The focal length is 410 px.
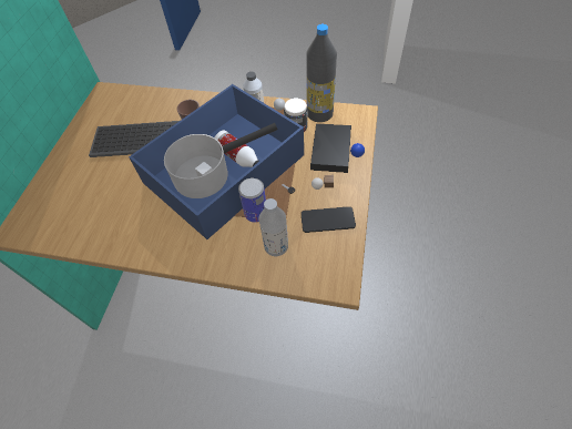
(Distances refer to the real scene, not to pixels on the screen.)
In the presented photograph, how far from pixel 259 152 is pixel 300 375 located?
89.6 centimetres

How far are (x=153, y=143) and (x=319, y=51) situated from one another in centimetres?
53.8

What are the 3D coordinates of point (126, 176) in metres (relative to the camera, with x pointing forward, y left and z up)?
(1.252, 0.492, 0.117)

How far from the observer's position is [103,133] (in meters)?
1.337

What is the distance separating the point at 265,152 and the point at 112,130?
52.6 centimetres

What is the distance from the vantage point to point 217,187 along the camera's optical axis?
1.189m

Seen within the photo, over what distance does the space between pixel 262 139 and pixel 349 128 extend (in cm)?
27.9

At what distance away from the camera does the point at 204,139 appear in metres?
1.212

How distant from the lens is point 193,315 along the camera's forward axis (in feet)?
5.782

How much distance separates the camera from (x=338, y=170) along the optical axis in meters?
1.213

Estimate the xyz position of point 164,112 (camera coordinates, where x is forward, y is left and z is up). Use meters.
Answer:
(1.403, 0.421, 0.354)

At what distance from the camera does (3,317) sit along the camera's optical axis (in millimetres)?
1795

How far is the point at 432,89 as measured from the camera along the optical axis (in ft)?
8.099

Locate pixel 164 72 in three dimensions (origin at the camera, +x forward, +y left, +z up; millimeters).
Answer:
(2687, 809, 944)

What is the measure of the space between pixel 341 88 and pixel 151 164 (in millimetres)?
1632

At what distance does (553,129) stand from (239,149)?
6.300ft

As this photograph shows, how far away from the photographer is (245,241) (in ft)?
3.633

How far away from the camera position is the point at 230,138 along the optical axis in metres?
1.233
